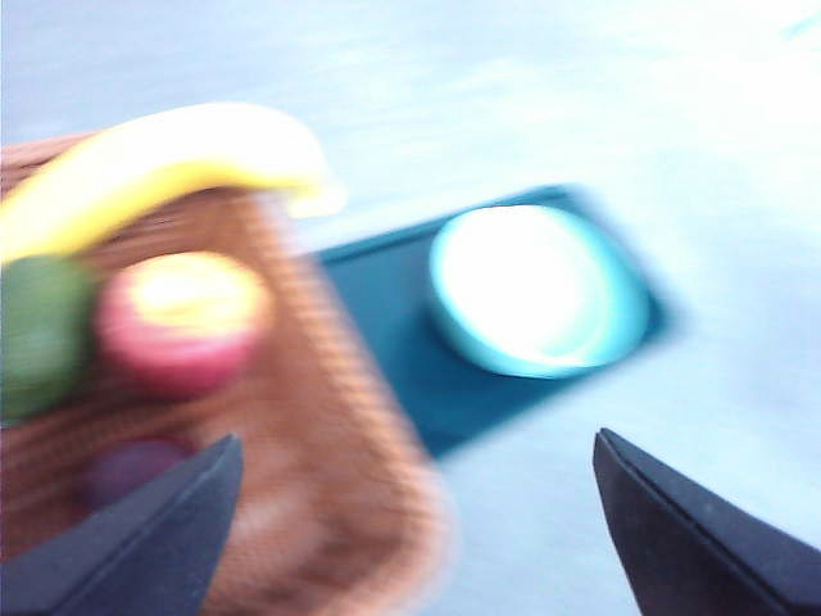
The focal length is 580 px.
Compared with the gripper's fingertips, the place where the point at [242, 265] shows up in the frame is higher.
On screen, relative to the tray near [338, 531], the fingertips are higher.
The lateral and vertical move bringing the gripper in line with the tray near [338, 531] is 42 millimetres to the left and 135 millimetres down.
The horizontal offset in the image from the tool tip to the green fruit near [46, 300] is 166 millimetres to the left.
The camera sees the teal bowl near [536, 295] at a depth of 403 millimetres.
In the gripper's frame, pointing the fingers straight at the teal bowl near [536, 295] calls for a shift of 79 millimetres to the right and 62 millimetres down.
